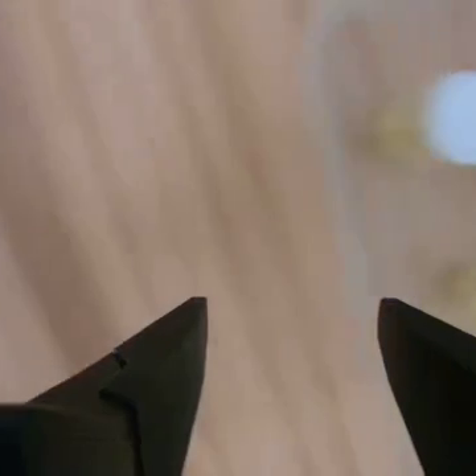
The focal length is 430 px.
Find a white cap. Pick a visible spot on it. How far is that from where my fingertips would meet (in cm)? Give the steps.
Where the fingertips would meet: at (299, 312), depth ≈ 10.9 cm
White cap: at (474, 120), depth ≈ 12.4 cm
Forward = object depth − fingertip depth = 12.4 − 10.9 = 1.5 cm
Right of the fingertips ≈ 5.2 cm
Down from the fingertips ≈ -5.3 cm
Total distance = √(forward² + right² + down²) = √(1.5² + 5.2² + (-5.3)²) = 7.6 cm
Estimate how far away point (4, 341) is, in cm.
19.2
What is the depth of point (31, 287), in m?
0.189
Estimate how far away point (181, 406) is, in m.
0.082
